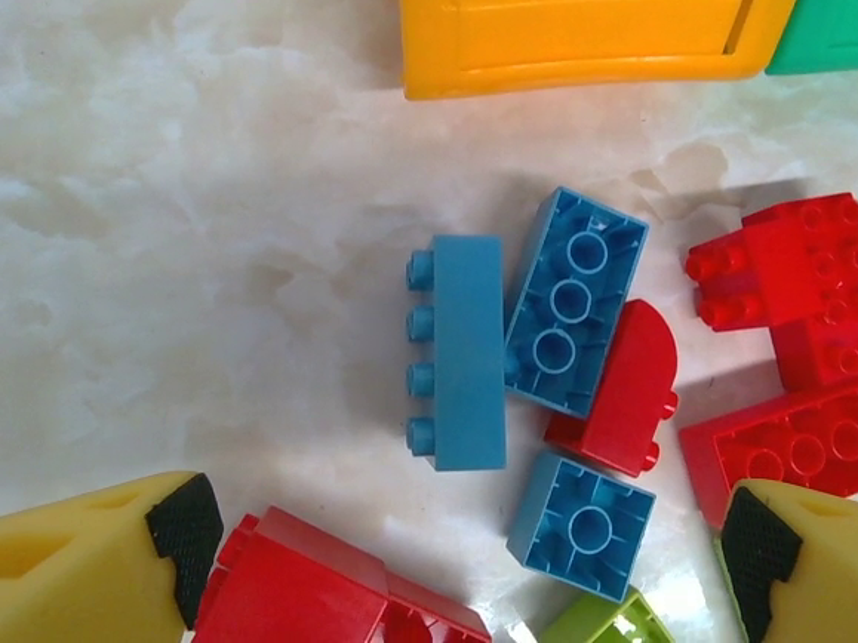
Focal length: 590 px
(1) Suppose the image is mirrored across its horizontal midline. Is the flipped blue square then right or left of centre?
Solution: right
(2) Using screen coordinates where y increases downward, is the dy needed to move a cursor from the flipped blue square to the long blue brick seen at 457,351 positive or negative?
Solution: negative
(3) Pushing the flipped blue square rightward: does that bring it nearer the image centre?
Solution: no
